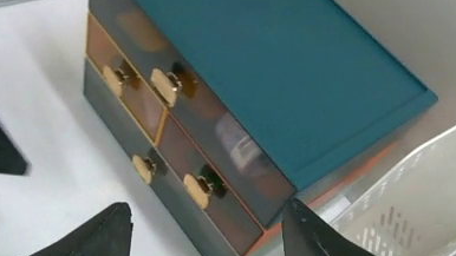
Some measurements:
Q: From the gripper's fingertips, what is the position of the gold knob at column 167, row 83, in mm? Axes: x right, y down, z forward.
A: [-48, -83, 294]
